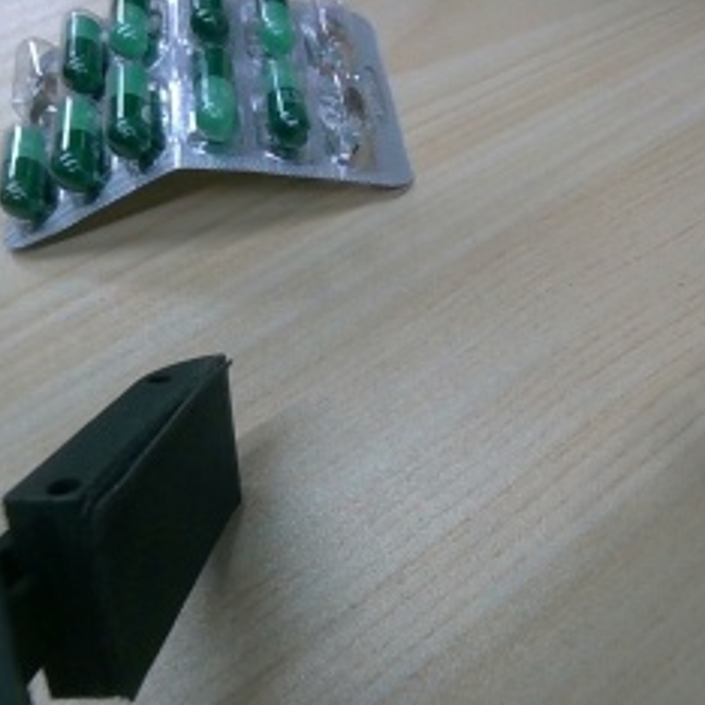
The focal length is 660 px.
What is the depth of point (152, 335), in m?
0.118
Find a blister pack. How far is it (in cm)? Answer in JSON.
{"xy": [224, 79], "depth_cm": 12.1}
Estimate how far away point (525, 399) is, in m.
0.113
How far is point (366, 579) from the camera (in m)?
0.099
